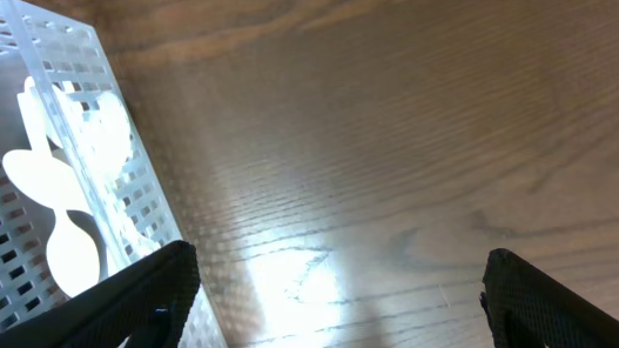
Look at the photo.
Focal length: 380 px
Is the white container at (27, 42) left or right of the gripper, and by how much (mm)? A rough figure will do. 177 left
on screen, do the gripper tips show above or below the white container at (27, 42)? below
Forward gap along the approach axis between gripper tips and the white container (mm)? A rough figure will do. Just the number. 143
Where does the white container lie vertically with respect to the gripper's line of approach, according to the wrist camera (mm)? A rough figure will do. 30 up
